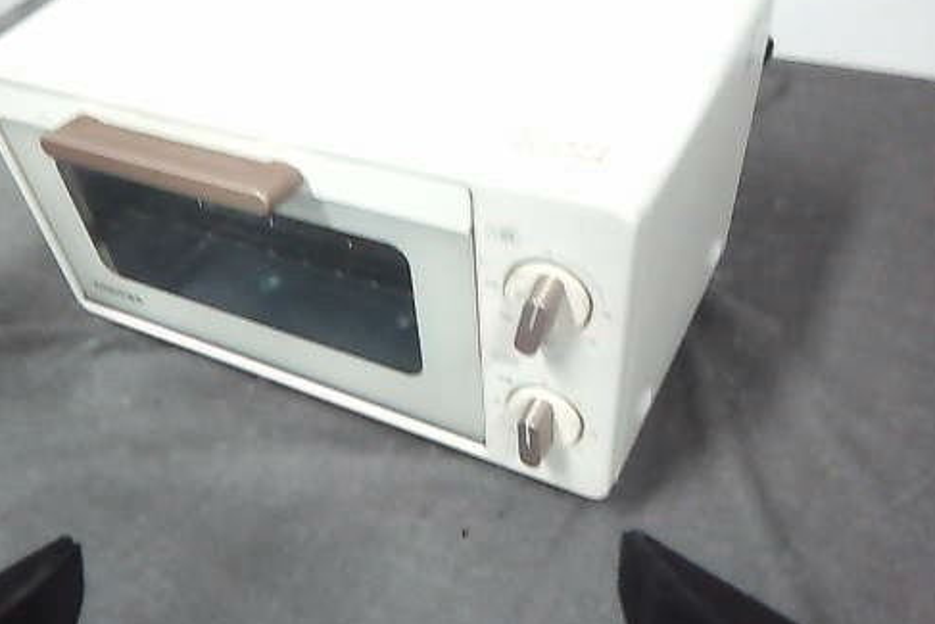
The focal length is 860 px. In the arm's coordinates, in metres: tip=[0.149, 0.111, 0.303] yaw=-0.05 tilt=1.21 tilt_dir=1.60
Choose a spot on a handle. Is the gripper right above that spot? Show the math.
Handle: at (250, 185)
Where the gripper would land: below the image
Offset right in the image: about -0.062 m
Offset up in the image: about 0.253 m
Image right, in the arm's axes = (cos(yaw), sin(yaw)) = (cos(-0.05), sin(-0.05)) = (0.999, -0.050)
Image up, in the arm's axes = (-sin(yaw), cos(yaw)) = (0.050, 0.999)
Move = offset right * image right + offset up * image up = -0.062 * (0.999, -0.050) + 0.253 * (0.050, 0.999) = (-0.049, 0.256) m
New position = tip + move = (0.149, 0.111) + (-0.049, 0.256) = (0.100, 0.367) m
Length of the move = sqrt((-0.049)^2 + 0.256^2) = 0.261 m
Lined up (within 0.02 m)? 0.261 >= 0.02, so no
